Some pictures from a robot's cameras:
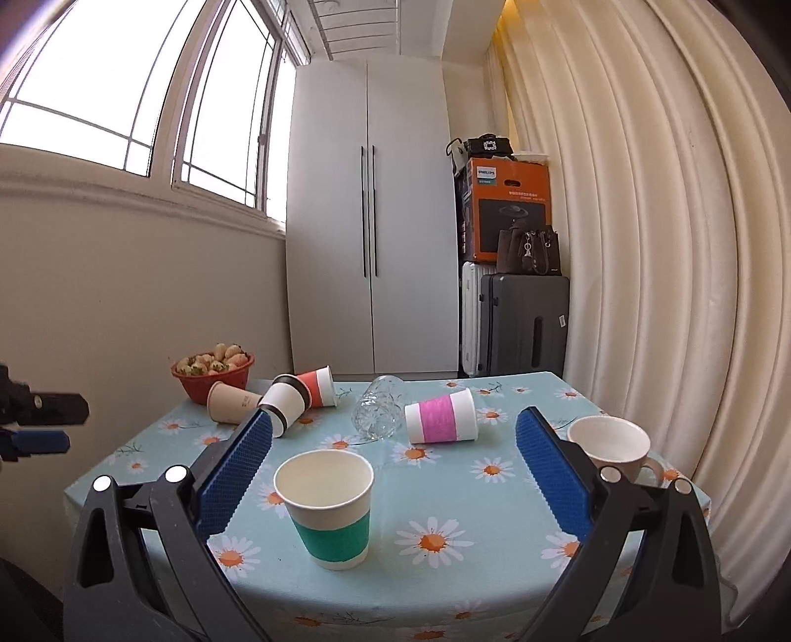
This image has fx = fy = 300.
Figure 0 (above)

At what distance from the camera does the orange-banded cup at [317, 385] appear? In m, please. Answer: 0.500m
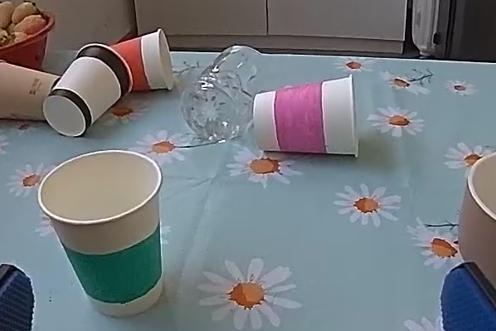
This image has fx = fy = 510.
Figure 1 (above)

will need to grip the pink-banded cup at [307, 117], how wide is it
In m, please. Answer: 0.063m
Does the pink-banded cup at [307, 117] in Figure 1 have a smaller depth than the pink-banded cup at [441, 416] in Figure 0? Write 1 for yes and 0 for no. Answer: 0
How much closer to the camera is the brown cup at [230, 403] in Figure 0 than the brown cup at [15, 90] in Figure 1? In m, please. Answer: 0.112m
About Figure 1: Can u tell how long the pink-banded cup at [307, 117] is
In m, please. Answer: 0.094m
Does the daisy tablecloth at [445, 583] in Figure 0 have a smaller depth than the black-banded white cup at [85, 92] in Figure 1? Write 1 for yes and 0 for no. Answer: 1
